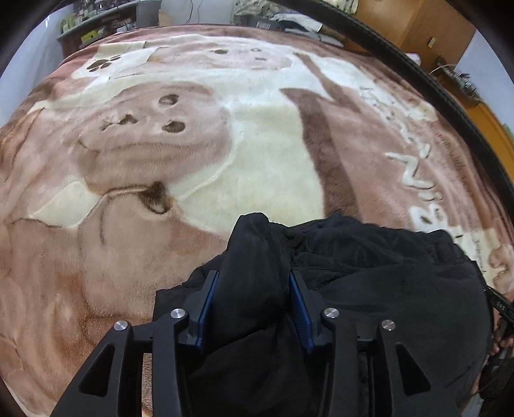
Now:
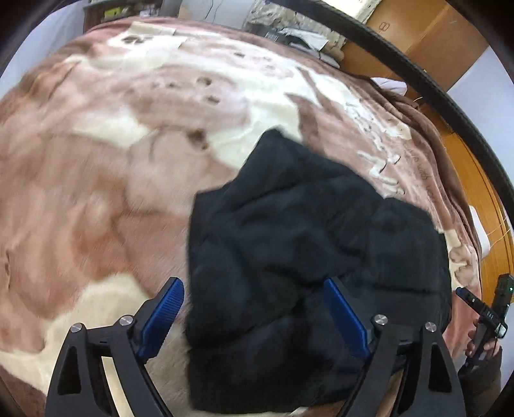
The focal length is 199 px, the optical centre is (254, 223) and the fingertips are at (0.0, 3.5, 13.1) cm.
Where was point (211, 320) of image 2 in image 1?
out of view
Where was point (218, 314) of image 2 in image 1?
out of view
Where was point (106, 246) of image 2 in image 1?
[81, 350]
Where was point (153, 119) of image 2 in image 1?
[100, 181]
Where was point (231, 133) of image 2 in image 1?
[203, 175]
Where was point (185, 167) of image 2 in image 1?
[141, 248]
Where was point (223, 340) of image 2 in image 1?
out of view
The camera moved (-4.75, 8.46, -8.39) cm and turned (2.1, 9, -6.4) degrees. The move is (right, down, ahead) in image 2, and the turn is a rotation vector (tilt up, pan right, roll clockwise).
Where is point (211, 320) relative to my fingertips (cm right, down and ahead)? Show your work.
Same point in image 1: out of view, so can't triangulate
Estimated depth ≈ 15.4 cm
Right of the camera ≈ -3.8 cm
Down from the camera ≈ 8.4 cm
From the fingertips = (right, down, depth) − fingertips = (-3.8, 8.4, 15.4) − (0.0, 3.5, 13.1) = (-3.8, 4.9, 2.3) cm
Is that point where the fingertips would close? no
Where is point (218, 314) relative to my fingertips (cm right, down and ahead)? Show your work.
Same point in image 1: out of view, so can't triangulate
Estimated depth ≈ 15.6 cm
Right of the camera ≈ -3.1 cm
Down from the camera ≈ 7.8 cm
From the fingertips = (right, down, depth) − fingertips = (-3.1, 7.8, 15.6) − (0.0, 3.5, 13.1) = (-3.1, 4.3, 2.5) cm
Is that point where the fingertips would close? no
